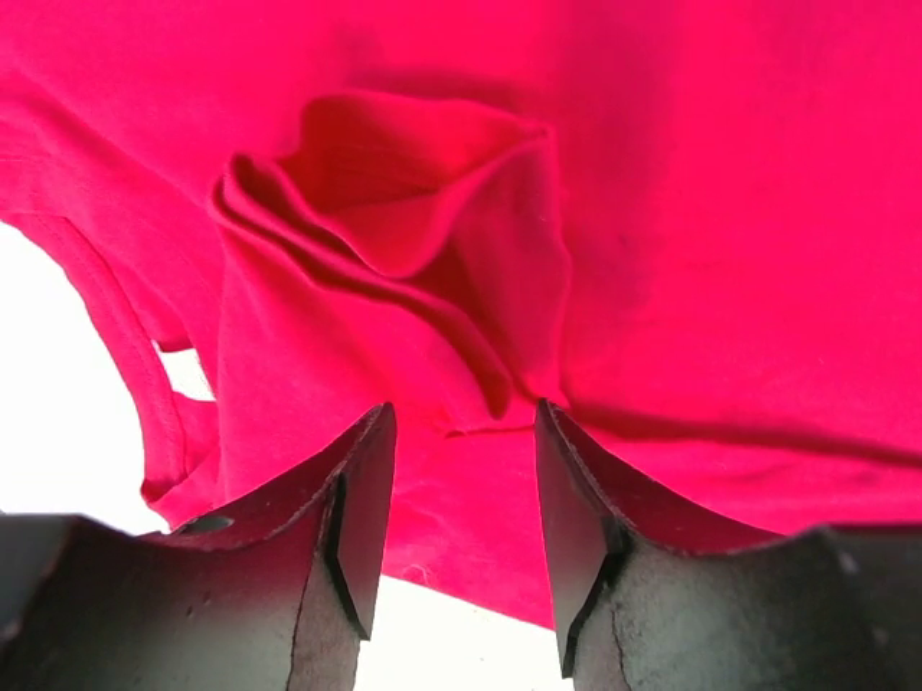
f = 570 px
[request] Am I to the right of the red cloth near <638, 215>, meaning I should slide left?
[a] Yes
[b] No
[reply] [b] No
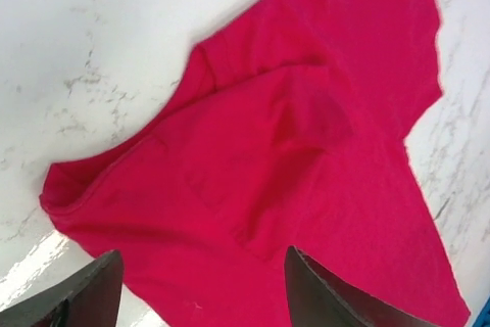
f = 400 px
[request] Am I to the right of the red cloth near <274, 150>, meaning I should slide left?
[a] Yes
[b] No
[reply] [b] No
